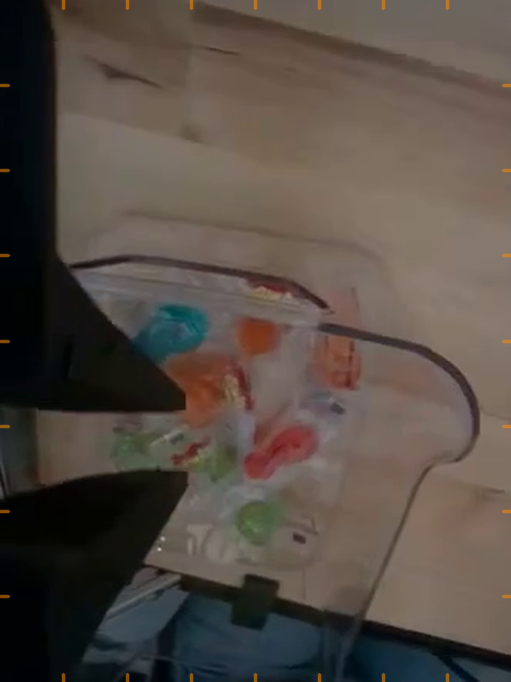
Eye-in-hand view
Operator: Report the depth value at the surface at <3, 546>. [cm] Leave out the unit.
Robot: 6.2
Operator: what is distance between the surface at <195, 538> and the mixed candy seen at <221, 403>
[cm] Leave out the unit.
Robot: 12.8
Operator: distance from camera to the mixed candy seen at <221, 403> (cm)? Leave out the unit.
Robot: 26.0
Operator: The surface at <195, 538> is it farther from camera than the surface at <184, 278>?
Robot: Yes.
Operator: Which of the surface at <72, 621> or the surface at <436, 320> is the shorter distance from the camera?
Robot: surface at <72, 621>
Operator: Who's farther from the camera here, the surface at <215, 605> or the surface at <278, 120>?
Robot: surface at <215, 605>
